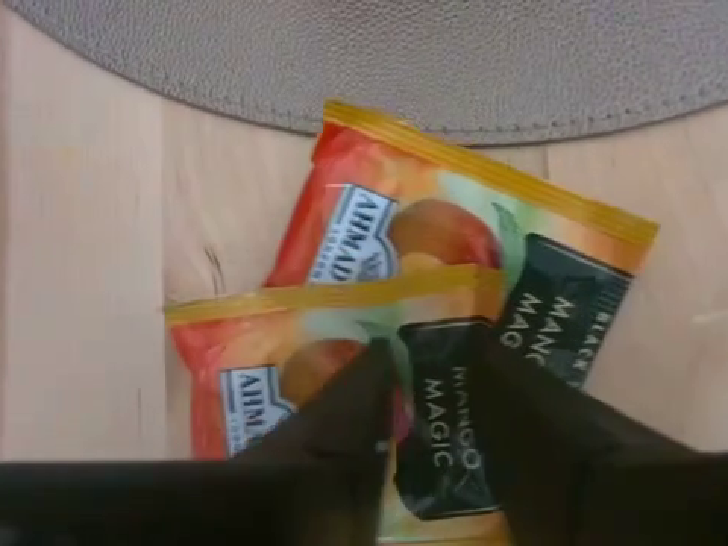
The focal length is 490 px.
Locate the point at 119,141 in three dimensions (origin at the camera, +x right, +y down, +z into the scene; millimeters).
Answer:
(-60, -32, 123)

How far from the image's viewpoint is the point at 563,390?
0.252ft

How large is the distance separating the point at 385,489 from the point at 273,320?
4.1 centimetres

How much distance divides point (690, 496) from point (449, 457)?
0.061m

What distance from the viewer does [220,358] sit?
10.6cm

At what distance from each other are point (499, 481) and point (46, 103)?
137 mm

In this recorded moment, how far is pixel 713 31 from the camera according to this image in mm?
102

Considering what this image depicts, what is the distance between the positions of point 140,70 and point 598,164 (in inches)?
4.34

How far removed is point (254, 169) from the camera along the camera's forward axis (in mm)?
118

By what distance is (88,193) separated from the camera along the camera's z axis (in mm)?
124

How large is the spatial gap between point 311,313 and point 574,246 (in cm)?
5.6

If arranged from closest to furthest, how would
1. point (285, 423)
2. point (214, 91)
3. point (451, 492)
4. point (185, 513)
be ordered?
point (185, 513) < point (285, 423) < point (451, 492) < point (214, 91)

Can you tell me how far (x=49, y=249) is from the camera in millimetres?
125

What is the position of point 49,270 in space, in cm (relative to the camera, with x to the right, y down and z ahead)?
(-7.7, -0.1, 12.4)

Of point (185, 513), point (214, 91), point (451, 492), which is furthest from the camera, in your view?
point (214, 91)

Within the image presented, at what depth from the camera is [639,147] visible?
4.12 inches

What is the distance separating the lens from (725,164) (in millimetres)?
102

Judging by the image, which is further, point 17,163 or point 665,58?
point 17,163

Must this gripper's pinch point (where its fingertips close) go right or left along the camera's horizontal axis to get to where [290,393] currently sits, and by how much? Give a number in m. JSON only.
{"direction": "left", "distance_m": 0.032}

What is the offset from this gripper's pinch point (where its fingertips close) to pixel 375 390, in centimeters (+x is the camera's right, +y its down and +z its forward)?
(-1.5, 0.0, -3.0)

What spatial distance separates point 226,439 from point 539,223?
80 mm

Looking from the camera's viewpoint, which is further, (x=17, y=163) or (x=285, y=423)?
(x=17, y=163)

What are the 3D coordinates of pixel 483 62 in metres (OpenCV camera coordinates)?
(0.027, -0.047, 0.109)

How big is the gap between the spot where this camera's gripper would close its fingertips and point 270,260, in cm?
4.5

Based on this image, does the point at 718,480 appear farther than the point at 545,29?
No

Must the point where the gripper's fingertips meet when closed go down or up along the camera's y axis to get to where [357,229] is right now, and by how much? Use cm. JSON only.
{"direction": "up", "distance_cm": 2.8}

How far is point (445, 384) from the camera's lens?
98mm
